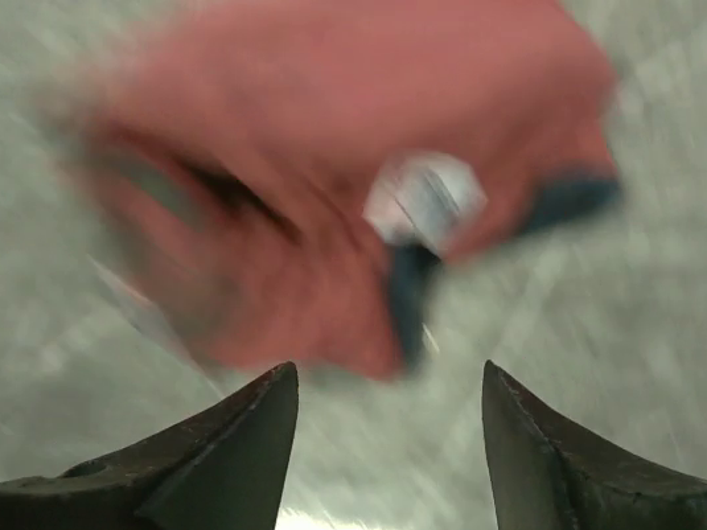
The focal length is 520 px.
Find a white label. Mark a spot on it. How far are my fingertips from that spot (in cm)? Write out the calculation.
Where the fingertips would meet: at (387, 379), depth ≈ 14.9 cm
White label: at (423, 197), depth ≈ 26.8 cm
Ahead = object depth - fingertip depth = 26.8 - 14.9 = 11.9 cm
Right of the fingertips ≈ 1.4 cm
Down from the fingertips ≈ -7.9 cm
Distance = √(ahead² + right² + down²) = √(11.9² + 1.4² + (-7.9)²) = 14.4 cm
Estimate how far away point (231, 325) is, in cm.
29.2
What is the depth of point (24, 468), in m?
0.34
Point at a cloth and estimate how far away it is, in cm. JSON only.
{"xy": [217, 151], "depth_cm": 27.6}
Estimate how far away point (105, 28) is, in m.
0.40
